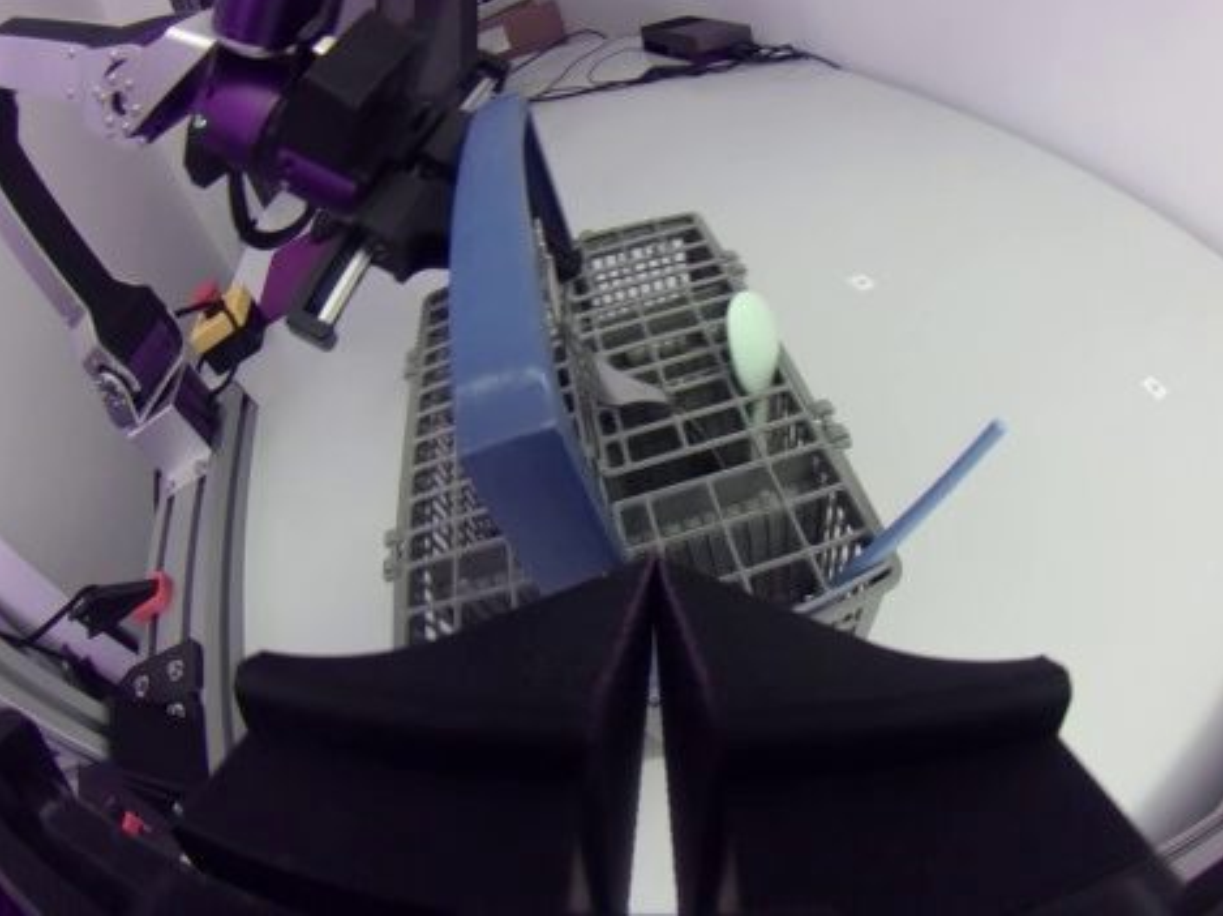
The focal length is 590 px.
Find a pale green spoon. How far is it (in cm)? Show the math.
Pixel: (749, 330)
Endpoints: (747, 290), (762, 422)
Size in the image = sqrt((762 - 747)^2 + (422 - 290)^2) = 133 px
Real size: about 4.3 cm
Distance = focal length * real size / size in the image = 590 * 4.3 / 133 = 19.1 cm
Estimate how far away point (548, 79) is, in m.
1.037
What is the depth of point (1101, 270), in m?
0.384
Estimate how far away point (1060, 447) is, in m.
0.291
